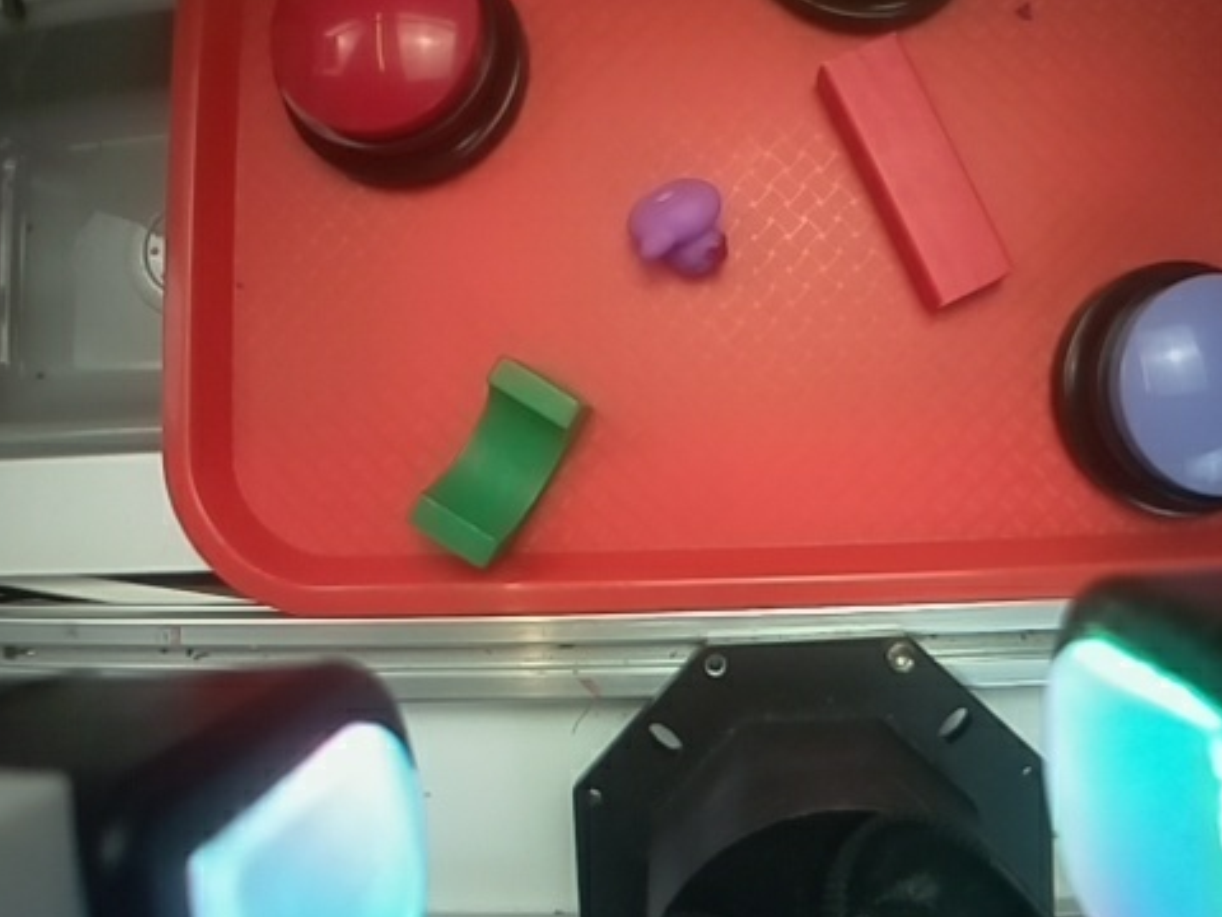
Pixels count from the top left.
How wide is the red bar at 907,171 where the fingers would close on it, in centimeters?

3.1 centimeters.

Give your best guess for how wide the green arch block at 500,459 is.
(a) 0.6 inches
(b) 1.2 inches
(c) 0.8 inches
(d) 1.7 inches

b

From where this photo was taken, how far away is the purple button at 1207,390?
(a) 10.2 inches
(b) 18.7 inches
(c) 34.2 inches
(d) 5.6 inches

a

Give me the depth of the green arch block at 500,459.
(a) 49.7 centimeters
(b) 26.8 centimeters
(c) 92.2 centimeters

b

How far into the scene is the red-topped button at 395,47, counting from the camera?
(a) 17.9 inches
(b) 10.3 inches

b

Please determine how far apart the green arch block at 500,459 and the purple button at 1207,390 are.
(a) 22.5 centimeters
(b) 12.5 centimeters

a

